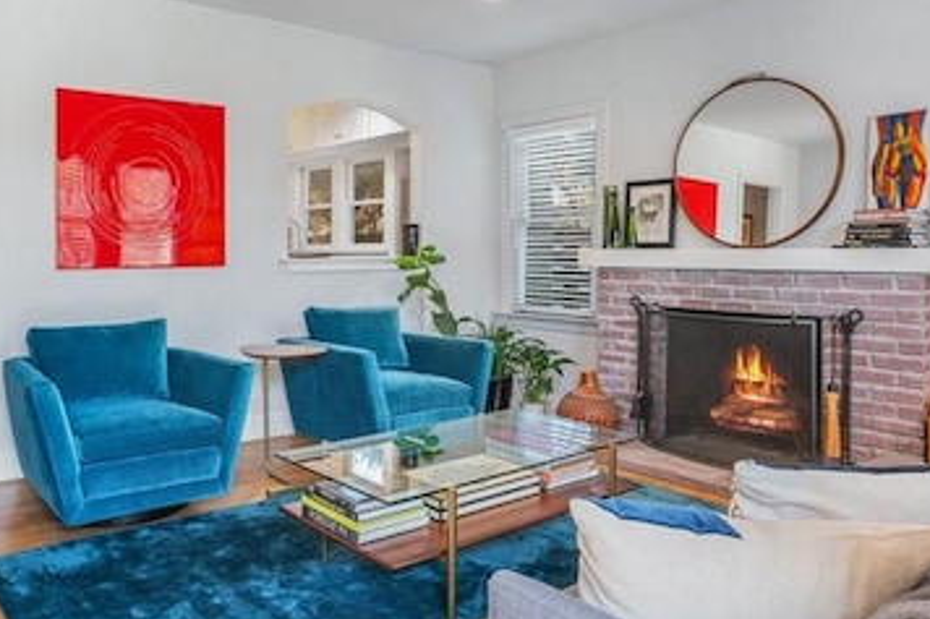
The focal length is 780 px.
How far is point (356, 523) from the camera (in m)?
2.37
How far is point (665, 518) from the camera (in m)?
1.14
